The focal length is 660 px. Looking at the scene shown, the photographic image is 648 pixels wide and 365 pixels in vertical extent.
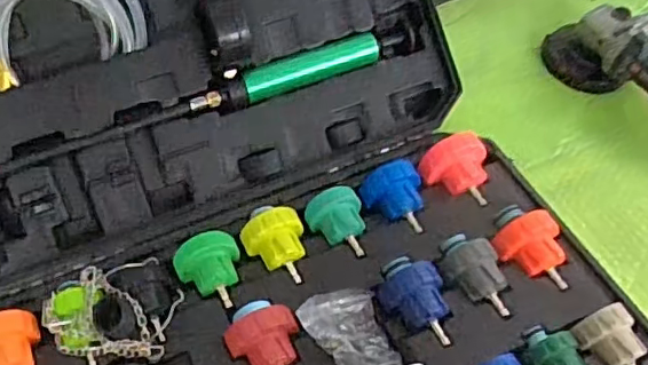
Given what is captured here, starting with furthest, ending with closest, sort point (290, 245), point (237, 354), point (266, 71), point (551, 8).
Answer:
point (551, 8) > point (266, 71) > point (290, 245) > point (237, 354)

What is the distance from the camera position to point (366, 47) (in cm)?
71.2

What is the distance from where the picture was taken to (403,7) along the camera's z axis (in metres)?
0.73

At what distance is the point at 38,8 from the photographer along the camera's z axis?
62.8 centimetres

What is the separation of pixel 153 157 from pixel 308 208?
0.532ft

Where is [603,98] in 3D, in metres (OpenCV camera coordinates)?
(0.321, -0.095, 0.802)

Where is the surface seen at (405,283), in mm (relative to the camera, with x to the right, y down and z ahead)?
(72, 90, 594)

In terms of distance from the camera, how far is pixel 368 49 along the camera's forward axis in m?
0.71

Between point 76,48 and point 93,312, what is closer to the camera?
point 93,312

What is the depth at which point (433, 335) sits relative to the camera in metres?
0.58

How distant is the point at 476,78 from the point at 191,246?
45.2 cm

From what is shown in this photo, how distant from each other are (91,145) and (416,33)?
0.36 metres

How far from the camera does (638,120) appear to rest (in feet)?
2.62

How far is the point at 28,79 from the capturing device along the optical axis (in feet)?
2.03

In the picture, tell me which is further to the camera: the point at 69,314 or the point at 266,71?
the point at 266,71

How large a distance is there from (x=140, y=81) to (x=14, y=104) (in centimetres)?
12.1

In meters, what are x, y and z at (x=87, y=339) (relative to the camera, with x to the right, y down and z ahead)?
(-0.205, 0.136, 0.554)

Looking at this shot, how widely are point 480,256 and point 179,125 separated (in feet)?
1.03

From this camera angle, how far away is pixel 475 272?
1.966 feet

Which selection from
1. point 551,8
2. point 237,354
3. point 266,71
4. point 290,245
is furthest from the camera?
point 551,8

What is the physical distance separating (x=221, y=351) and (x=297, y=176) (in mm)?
202

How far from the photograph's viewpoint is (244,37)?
628 millimetres
